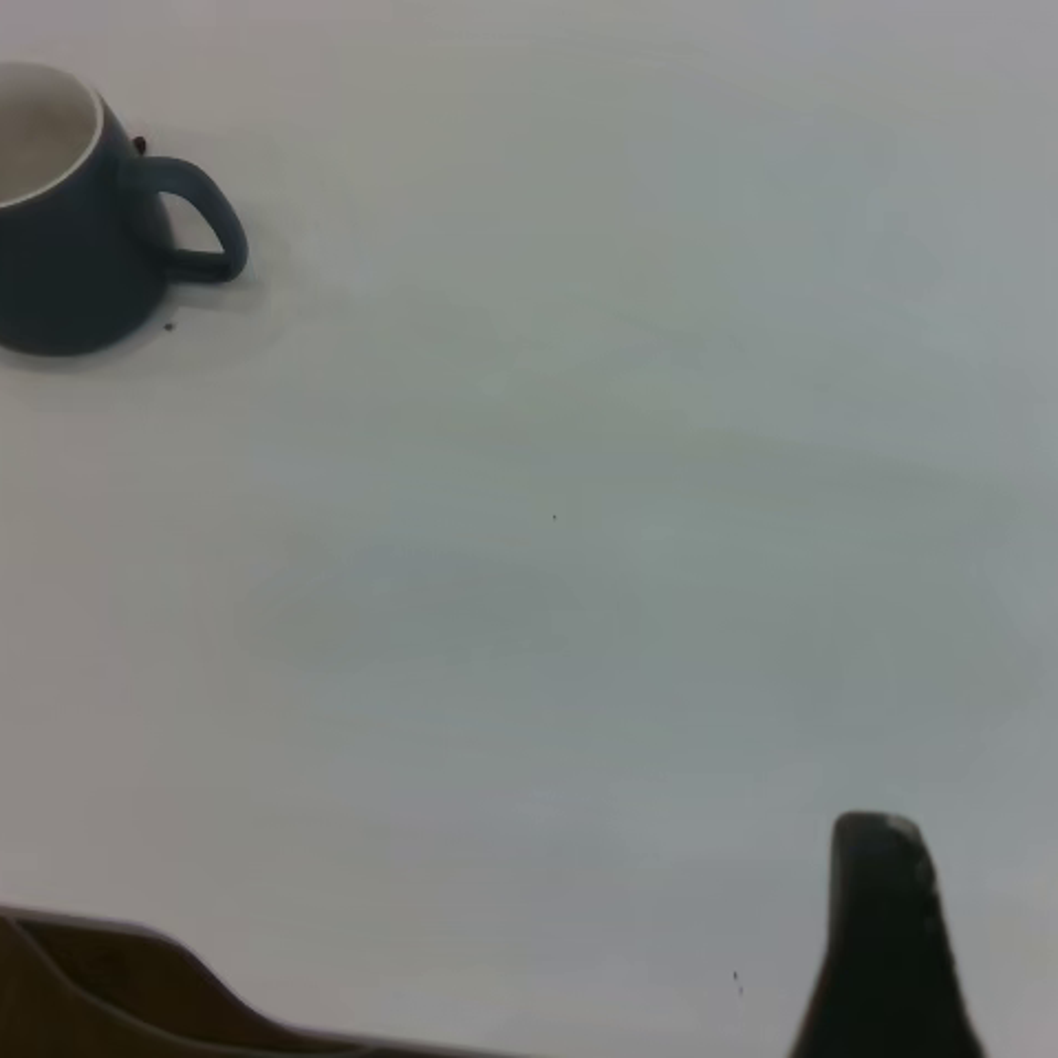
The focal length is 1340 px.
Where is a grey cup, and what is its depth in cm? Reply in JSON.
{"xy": [58, 208], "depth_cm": 49.6}
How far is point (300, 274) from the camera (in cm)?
58.9
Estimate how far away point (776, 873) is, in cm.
46.3
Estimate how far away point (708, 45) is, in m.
0.663
